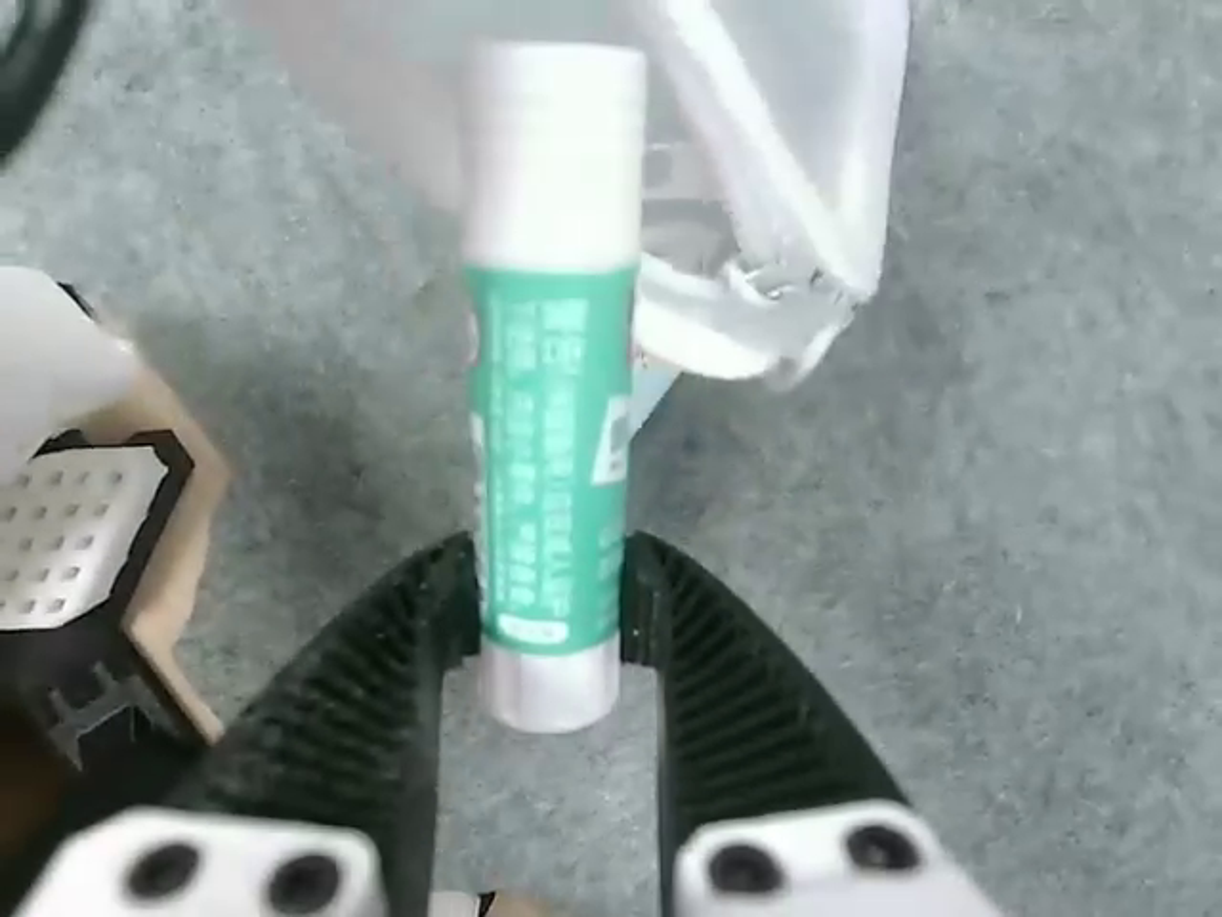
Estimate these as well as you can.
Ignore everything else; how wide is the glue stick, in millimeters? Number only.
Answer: 21
